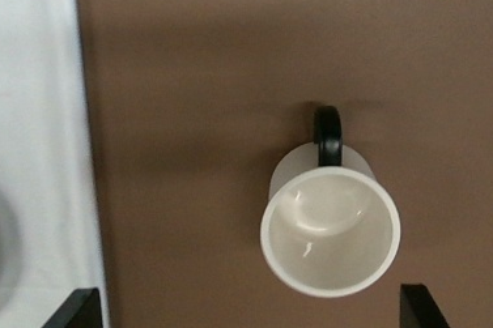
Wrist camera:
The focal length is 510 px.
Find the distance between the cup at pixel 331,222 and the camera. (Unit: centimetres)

Roughly 41.9 cm.

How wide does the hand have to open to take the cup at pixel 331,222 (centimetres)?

I'd estimate 9.2 cm.

